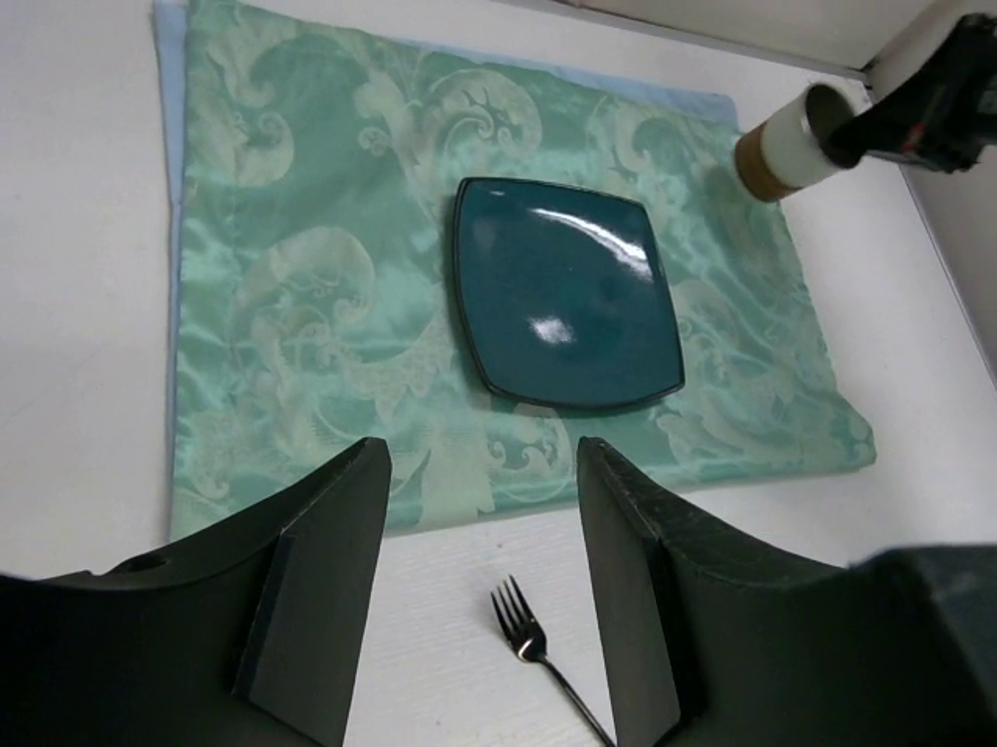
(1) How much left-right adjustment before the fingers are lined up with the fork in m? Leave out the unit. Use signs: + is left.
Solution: -0.019
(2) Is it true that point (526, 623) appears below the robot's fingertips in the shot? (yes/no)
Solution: Yes
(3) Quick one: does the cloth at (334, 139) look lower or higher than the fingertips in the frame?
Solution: Higher
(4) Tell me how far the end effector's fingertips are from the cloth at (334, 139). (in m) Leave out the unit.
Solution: 0.361
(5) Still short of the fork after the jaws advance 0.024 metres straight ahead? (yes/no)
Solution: Yes
